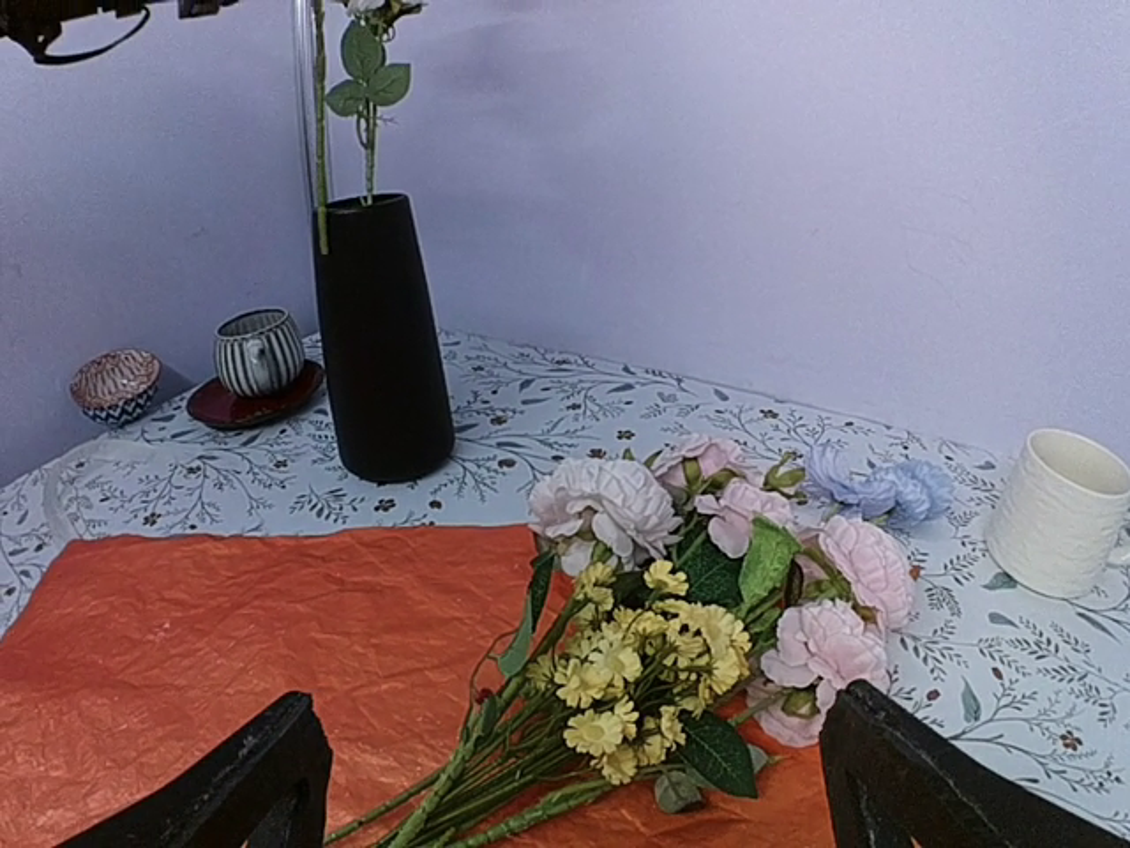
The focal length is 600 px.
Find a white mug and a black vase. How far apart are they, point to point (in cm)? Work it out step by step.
White mug: at (1056, 522), depth ≈ 29.3 cm
Black vase: at (385, 384), depth ≈ 42.2 cm
Offset across the image ≈ 45.5 cm
Depth offset = 42.2 - 29.3 = 12.9 cm
Straight-line distance = √(offset across the image² + depth offset²) = √(45.5² + 12.9²) = 47.3 cm
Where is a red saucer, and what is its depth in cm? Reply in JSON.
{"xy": [214, 405], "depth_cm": 56.0}
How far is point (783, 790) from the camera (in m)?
0.225
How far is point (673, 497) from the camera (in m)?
0.382
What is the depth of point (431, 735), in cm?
25.9
